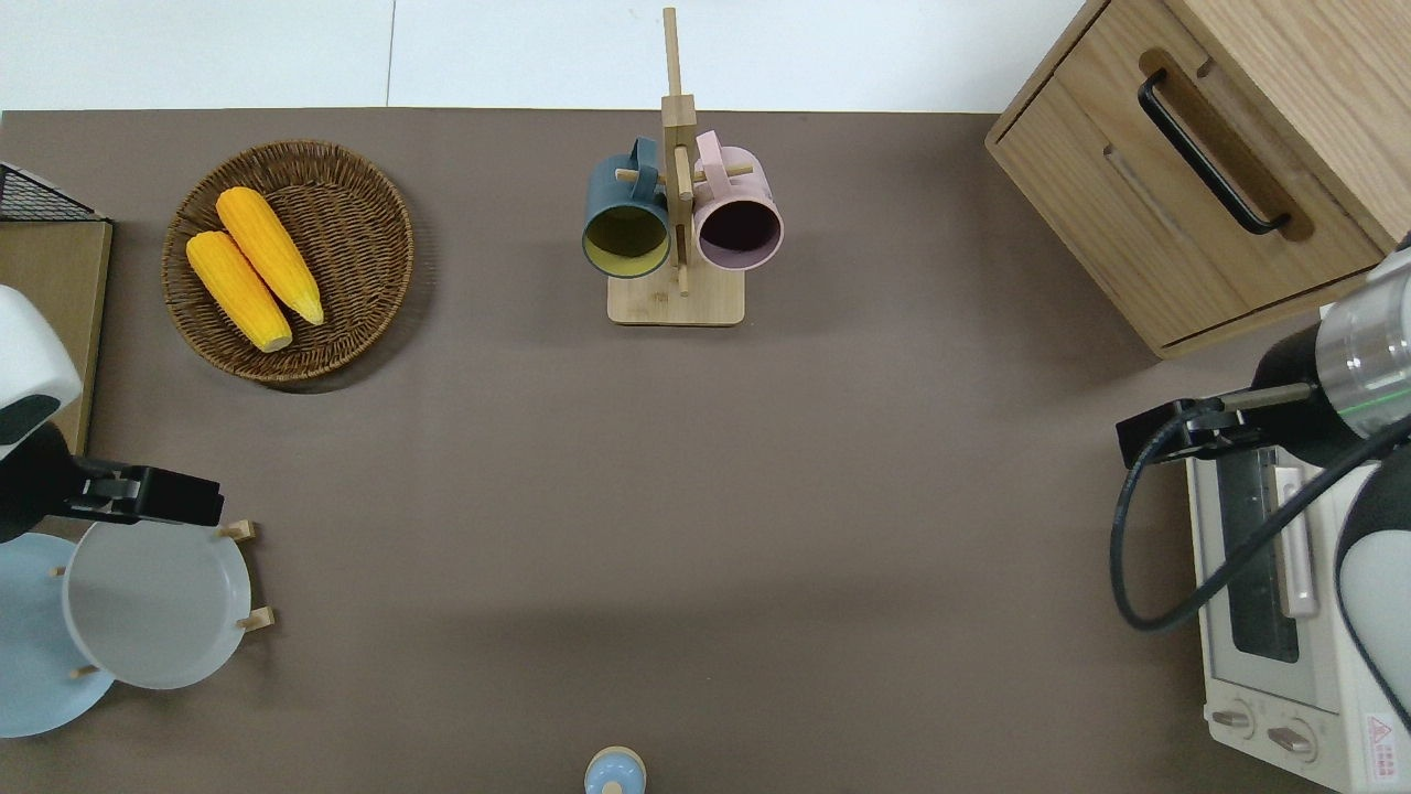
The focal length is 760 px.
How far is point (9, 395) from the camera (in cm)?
33.5
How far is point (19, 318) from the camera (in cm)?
35.0
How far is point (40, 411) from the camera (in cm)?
34.8
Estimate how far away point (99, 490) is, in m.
0.420
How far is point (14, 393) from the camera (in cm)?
33.6
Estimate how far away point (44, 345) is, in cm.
34.9
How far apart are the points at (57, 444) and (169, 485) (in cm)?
5.5
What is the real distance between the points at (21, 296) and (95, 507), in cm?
12.5
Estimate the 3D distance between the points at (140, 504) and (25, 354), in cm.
10.8
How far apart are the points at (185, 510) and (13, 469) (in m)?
0.099
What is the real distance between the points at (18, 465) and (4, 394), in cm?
6.2
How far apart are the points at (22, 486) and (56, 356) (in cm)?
8.1
